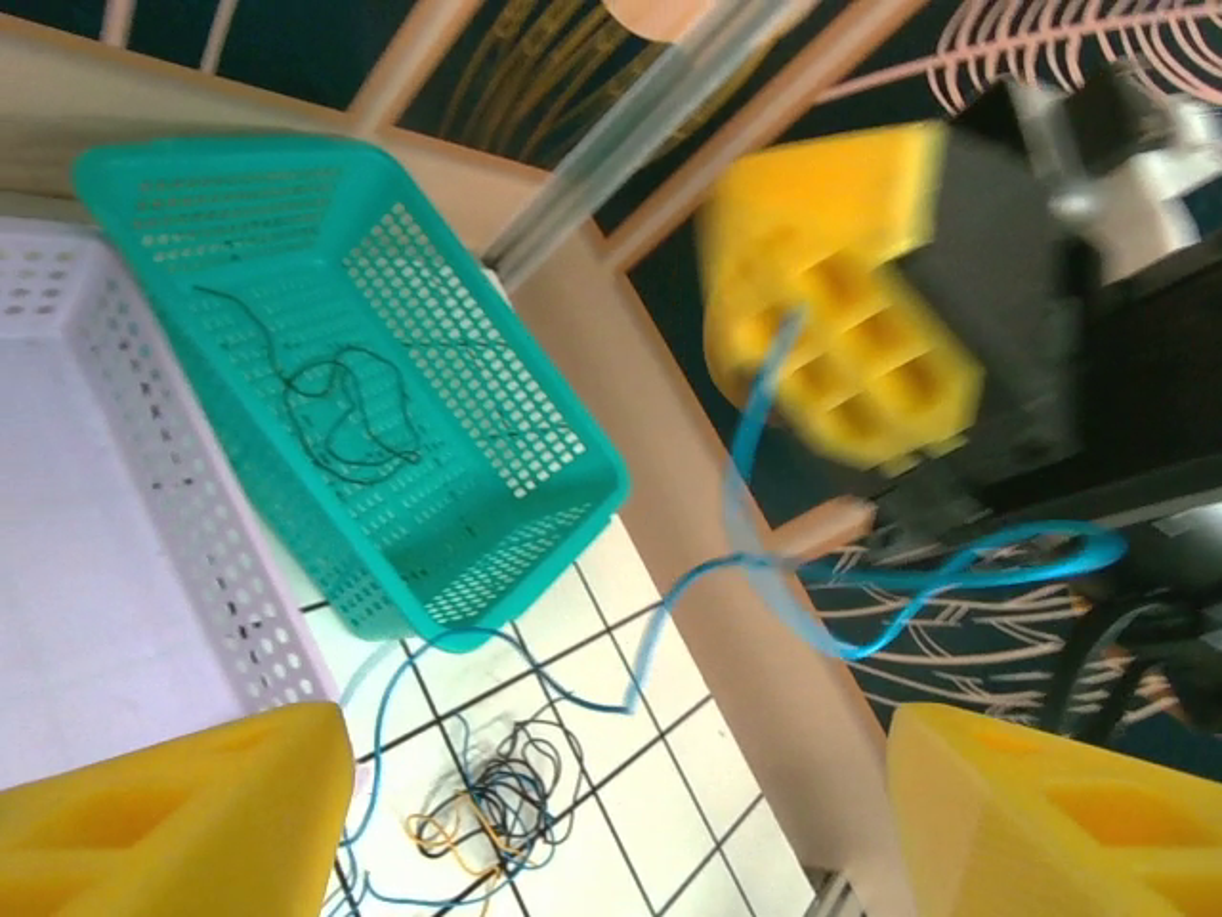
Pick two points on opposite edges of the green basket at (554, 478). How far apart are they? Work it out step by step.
Physical span ~ 35.8 cm
Edge pixels: (183, 139), (529, 605)
Span in pixels = sqrt((529 - 183)**2 + (605 - 139)**2) = 580 px
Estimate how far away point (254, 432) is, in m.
0.418
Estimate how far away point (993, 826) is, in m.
0.070
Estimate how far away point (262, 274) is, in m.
0.584
